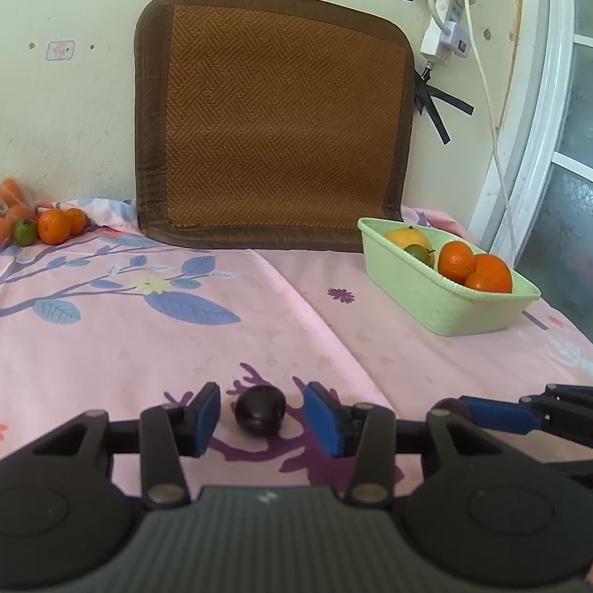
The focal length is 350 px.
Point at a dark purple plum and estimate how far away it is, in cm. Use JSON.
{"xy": [260, 409], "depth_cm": 15.0}
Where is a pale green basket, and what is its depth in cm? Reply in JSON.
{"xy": [444, 311], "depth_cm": 25.1}
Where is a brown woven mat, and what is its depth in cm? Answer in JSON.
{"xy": [273, 127], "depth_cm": 37.9}
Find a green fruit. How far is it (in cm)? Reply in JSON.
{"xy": [24, 232], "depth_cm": 27.8}
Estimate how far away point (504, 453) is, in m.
0.06
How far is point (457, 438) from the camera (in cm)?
8.1
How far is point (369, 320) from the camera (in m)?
0.27
